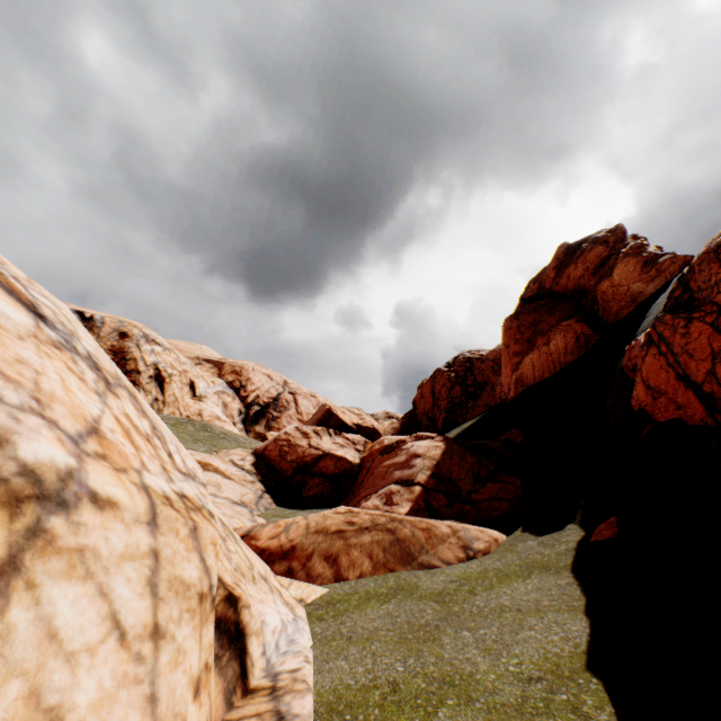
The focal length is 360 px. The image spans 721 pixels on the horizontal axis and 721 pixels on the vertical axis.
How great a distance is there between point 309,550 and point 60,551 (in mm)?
7617

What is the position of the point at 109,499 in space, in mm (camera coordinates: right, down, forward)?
(-1852, 1028, 2664)

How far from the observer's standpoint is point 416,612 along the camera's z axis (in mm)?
6668

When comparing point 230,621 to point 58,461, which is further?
point 230,621

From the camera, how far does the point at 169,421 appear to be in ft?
123

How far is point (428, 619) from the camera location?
6.41 metres

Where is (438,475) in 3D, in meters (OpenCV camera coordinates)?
(3.16, 4.67, 14.57)

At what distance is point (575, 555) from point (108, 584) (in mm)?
8932

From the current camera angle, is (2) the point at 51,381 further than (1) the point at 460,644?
No

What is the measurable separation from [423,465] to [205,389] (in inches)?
1952

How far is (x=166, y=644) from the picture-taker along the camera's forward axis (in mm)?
2709

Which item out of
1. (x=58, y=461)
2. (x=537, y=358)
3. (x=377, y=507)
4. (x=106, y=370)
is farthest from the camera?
(x=537, y=358)

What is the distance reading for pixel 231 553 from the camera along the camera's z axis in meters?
5.99

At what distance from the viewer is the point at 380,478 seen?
1642 cm

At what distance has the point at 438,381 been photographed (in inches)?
1839

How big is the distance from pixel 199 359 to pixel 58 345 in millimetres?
66883

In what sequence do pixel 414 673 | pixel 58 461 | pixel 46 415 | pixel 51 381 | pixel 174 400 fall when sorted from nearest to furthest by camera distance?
1. pixel 58 461
2. pixel 46 415
3. pixel 51 381
4. pixel 414 673
5. pixel 174 400

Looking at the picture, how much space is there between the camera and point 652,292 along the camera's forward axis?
17.8 metres

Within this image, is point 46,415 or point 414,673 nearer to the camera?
point 46,415

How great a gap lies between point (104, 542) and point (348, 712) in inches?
154

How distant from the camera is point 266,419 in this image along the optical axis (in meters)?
66.9

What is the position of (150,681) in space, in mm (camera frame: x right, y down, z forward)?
(-1445, 2204, 2479)

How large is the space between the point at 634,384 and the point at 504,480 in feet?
18.6
